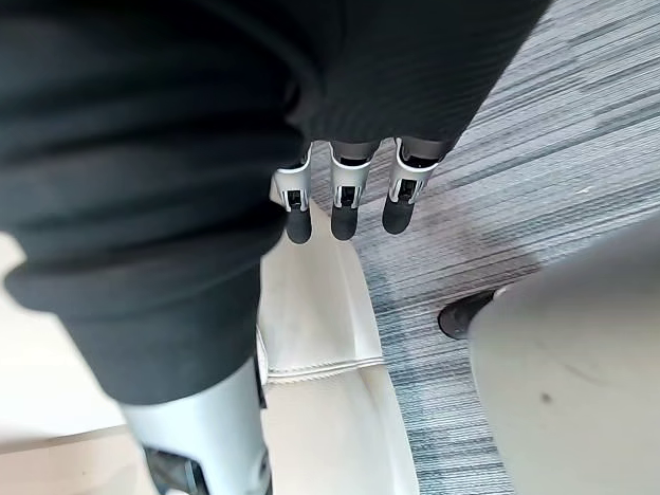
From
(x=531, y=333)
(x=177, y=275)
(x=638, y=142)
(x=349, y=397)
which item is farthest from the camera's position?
(x=638, y=142)

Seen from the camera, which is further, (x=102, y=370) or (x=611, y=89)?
(x=611, y=89)

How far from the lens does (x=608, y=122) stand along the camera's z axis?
1.648 feet

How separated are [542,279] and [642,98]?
1.857 feet

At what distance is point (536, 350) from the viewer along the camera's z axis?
125 mm

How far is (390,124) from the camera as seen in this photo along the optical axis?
8.2 centimetres

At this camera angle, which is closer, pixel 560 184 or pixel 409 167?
pixel 409 167

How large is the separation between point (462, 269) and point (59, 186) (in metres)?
0.559

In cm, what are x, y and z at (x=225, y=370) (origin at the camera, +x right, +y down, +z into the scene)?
(-2.2, 2.7, 6.8)

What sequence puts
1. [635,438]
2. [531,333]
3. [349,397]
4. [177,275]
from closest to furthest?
[177,275] → [635,438] → [531,333] → [349,397]

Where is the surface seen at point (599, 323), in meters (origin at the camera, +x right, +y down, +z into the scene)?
(0.086, 0.024, 0.104)

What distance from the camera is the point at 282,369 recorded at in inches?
11.17

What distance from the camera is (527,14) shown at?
0.190 feet

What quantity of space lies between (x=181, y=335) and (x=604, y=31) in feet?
2.455

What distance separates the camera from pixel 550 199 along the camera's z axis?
51.2 cm

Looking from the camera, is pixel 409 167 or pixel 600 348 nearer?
pixel 600 348

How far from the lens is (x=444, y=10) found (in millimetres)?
54

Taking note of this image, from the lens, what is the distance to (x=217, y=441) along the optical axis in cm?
7.1

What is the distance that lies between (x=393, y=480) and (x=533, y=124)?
560mm

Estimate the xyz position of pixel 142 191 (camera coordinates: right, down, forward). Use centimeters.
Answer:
(-2.6, -0.8, 4.4)

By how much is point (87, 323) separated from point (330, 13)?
0.208 ft

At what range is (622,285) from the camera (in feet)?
0.331

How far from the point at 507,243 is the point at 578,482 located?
0.459 m
